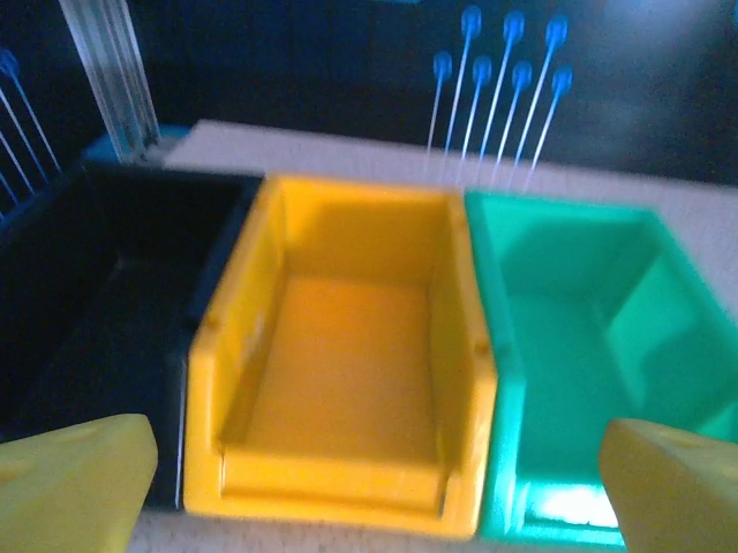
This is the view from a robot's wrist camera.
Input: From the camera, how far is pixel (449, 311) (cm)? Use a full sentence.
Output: Along the camera's viewing axis, pixel (449, 311) is 23.6 centimetres out.
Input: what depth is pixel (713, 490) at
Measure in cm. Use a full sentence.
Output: Seen from the camera, pixel (713, 490) lies at a depth of 6.4 centimetres.
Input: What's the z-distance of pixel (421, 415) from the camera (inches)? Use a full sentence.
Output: From the lens, pixel (421, 415) is about 9.8 inches away.
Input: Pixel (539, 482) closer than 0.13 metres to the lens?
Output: no
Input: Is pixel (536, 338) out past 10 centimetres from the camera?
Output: yes
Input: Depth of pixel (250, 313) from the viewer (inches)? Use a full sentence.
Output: Pixel (250, 313) appears at a camera distance of 8.8 inches.
